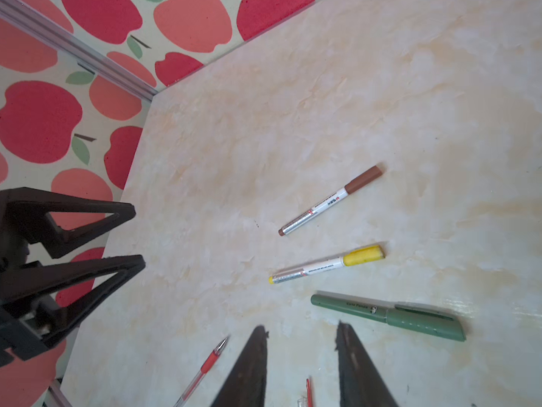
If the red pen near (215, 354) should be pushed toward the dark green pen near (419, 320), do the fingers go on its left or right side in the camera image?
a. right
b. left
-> b.
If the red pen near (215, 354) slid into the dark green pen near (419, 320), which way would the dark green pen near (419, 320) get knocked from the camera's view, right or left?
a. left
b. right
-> b.
